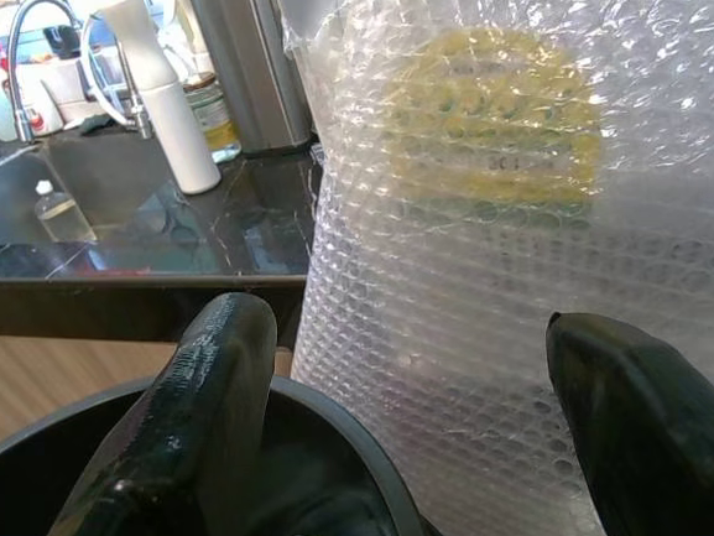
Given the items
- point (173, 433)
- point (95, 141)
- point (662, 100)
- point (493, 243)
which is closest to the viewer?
point (173, 433)

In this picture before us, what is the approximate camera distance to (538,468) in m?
0.224

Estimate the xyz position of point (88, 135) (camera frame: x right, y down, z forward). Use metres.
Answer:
(-0.506, -0.250, 0.959)

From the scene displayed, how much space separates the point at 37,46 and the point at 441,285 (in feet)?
3.539

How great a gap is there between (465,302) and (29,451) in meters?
0.244

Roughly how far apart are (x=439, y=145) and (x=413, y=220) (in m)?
0.031

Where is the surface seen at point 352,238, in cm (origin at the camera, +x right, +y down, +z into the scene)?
(-0.2, -1.2, 20.6)

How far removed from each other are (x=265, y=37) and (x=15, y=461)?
0.534m

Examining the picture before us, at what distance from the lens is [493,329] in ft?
0.657

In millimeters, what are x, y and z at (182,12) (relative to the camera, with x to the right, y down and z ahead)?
(-234, -343, 683)

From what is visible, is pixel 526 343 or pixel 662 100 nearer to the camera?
pixel 662 100

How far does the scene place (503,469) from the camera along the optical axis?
0.770ft

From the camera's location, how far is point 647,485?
0.213 ft

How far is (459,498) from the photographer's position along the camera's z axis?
253 mm

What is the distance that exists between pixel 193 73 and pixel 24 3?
472mm

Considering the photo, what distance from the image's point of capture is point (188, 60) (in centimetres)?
70.2

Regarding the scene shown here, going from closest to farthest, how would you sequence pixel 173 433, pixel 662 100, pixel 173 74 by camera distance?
pixel 173 433 < pixel 662 100 < pixel 173 74

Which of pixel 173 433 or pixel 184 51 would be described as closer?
pixel 173 433

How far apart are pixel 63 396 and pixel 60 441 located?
50.7 cm

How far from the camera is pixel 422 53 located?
0.158m

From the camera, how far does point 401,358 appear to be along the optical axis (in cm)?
22.3

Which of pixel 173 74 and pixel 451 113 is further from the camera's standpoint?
pixel 173 74

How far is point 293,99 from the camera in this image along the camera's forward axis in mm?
679
